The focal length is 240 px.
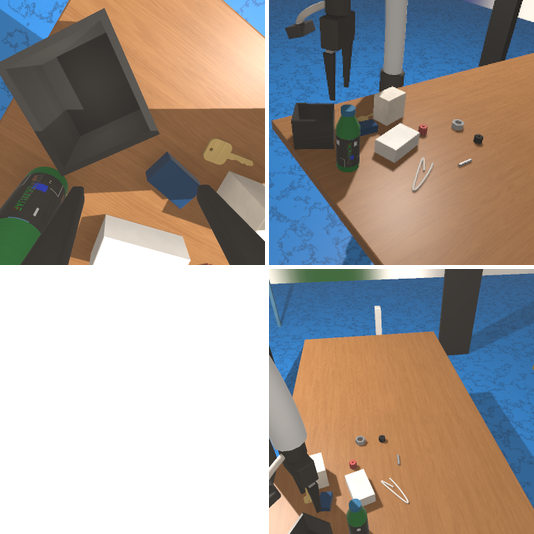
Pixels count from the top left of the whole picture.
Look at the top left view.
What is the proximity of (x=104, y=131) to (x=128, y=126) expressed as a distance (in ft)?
0.105

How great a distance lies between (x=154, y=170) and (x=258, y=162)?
0.123 meters

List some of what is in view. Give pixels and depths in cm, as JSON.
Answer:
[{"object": "block", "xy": [173, 180], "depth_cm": 25.5}, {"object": "bin", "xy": [79, 94], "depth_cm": 24.3}, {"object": "bottle", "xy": [20, 219], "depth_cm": 18.4}, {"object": "key", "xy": [222, 153], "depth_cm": 27.1}]

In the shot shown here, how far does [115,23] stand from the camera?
0.227 metres

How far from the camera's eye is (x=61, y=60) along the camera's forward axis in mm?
232

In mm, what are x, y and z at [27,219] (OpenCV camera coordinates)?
(-83, 69, 187)

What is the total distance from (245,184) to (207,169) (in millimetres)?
41

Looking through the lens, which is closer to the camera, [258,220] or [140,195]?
[258,220]

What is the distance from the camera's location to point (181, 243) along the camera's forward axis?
0.293 meters

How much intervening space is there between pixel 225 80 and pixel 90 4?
0.152 metres

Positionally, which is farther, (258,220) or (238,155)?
(238,155)

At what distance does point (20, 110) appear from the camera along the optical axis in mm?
249

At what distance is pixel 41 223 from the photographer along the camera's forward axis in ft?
0.640

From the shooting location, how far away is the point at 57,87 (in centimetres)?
24.0

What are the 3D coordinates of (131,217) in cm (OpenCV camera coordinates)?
(-0.1, 10.5, 29.5)

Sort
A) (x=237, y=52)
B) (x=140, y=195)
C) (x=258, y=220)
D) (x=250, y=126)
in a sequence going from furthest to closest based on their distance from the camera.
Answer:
(x=140, y=195), (x=250, y=126), (x=237, y=52), (x=258, y=220)

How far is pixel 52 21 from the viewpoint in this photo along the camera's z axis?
805mm

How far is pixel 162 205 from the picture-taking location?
0.292m
